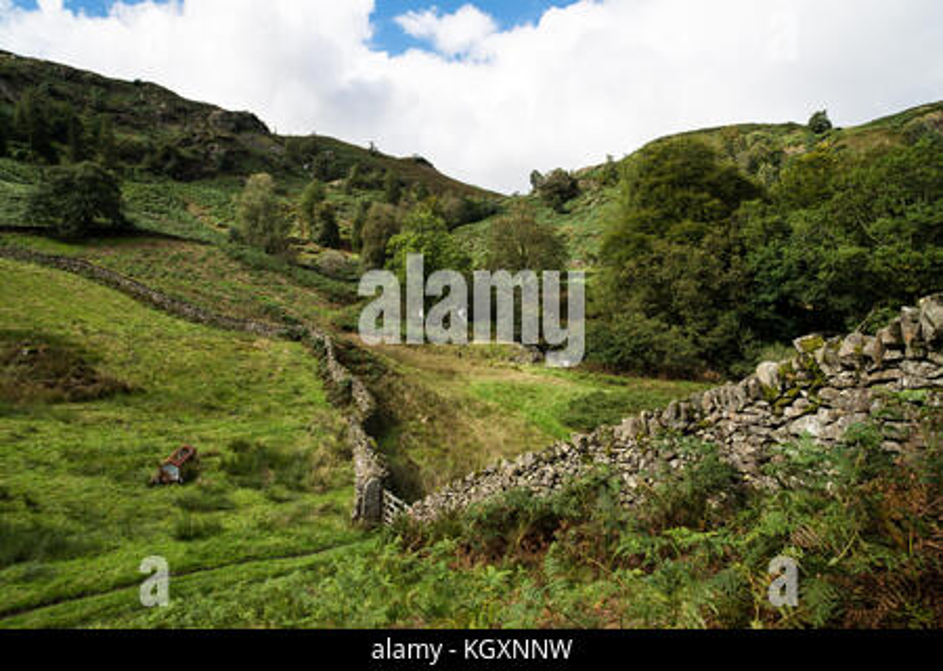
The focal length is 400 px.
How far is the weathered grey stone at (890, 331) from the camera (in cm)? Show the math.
Edge pixels: (896, 316), (896, 348)
Physical span ≈ 32.2 cm
Span in pixels = 348 - 316 = 32 px
Depth = focal length * physical span / span in pixels = 400 * 32.2 / 32 = 402.5 cm
